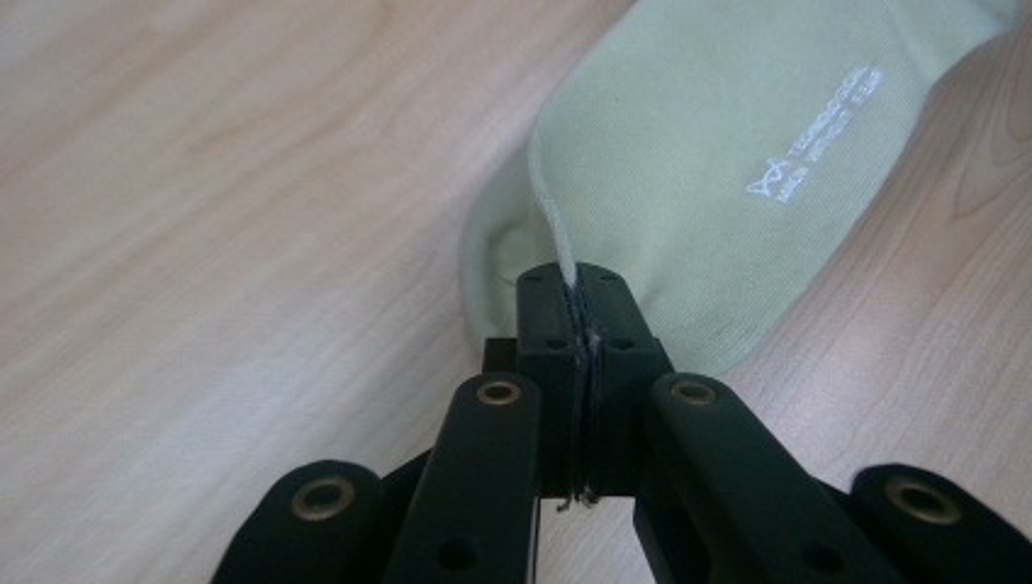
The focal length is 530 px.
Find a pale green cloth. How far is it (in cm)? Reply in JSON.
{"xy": [692, 176], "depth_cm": 13.0}
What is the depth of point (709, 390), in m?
0.08
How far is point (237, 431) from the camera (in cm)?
16.2
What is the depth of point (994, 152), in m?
0.20
